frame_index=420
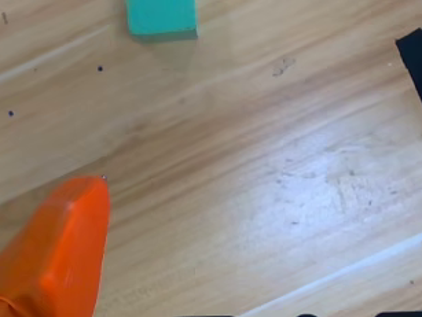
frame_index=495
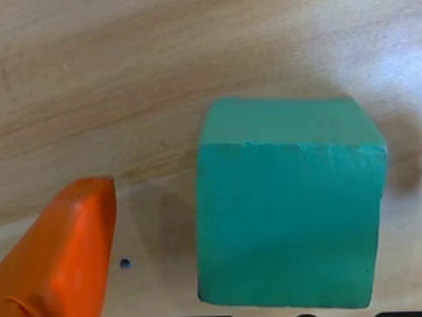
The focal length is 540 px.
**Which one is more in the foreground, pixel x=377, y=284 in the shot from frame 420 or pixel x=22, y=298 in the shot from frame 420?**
Pixel x=22, y=298 in the shot from frame 420.

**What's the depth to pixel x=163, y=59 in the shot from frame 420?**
36.4 centimetres.

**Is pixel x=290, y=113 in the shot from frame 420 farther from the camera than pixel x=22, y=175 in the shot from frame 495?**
Yes.

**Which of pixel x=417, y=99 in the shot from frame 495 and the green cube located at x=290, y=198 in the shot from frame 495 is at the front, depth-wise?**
The green cube located at x=290, y=198 in the shot from frame 495.

